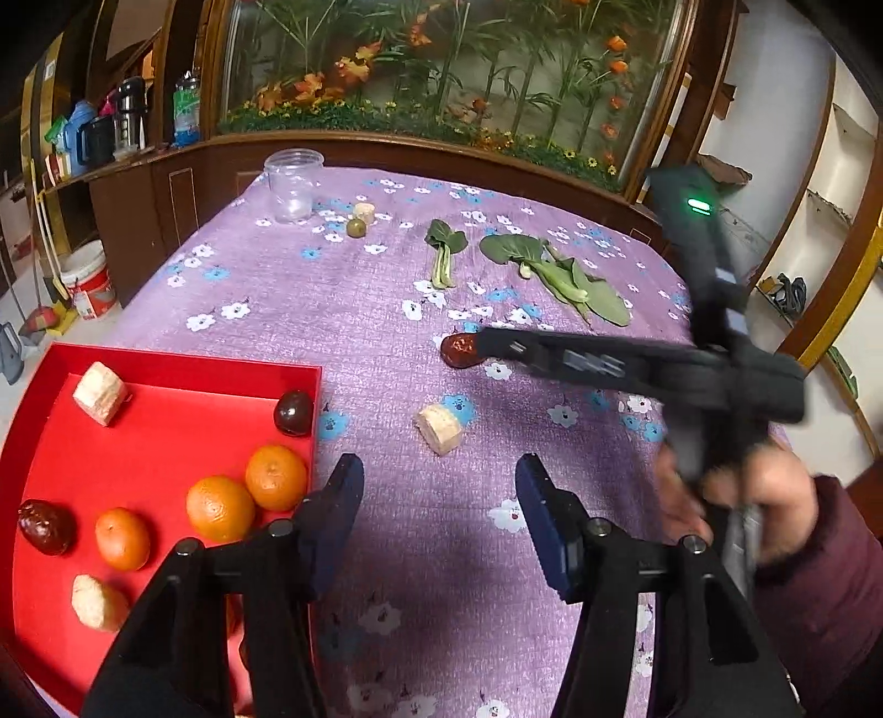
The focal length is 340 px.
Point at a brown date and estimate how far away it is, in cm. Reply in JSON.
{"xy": [458, 347], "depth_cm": 24.7}
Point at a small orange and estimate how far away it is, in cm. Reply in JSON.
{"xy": [277, 477], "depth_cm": 14.5}
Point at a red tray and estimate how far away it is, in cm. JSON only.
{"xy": [194, 420], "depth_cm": 17.2}
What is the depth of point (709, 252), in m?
0.09
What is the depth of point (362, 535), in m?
0.16
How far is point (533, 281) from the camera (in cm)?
38.1
